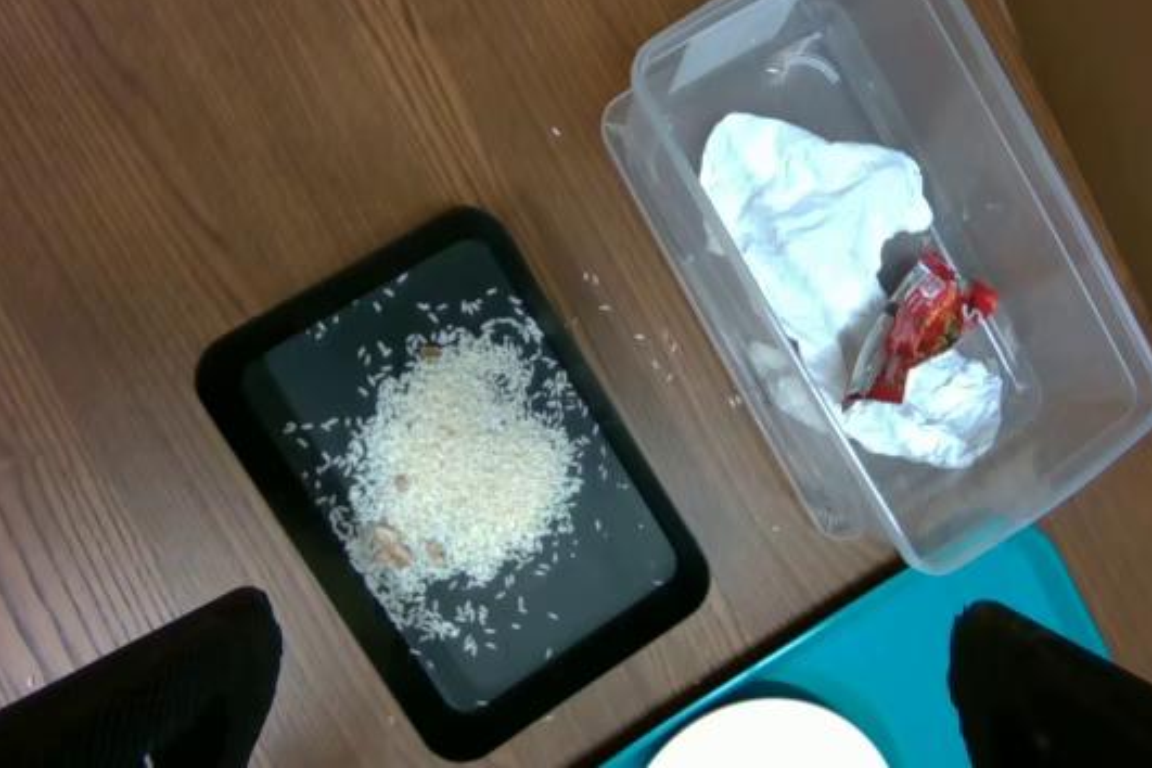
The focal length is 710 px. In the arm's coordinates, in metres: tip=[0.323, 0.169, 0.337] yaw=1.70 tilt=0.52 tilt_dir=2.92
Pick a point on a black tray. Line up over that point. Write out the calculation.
Black tray: pixel (280, 374)
Going straight down, the gripper lands at: (509, 453)
Error right in the picture ~ -0.132 m
Error up in the picture ~ 0.046 m
Picture right, in the arm's axes = (cos(yaw), sin(yaw)) = (cos(1.70), sin(1.70)) = (-0.129, 0.992)
Picture up, in the arm's axes = (-sin(yaw), cos(yaw)) = (-0.992, -0.129)
Move = error right * picture right + error up * picture up = -0.132 * (-0.129, 0.992) + 0.046 * (-0.992, -0.129) = (-0.029, -0.137) m
Goal = tip + move = (0.323, 0.169) + (-0.029, -0.137) = (0.294, 0.032) m
Distance to move = sqrt((-0.029)**2 + (-0.137)**2) = 0.140 m
Lined up already (within 0.02 m)? 0.140 >= 0.02, so no
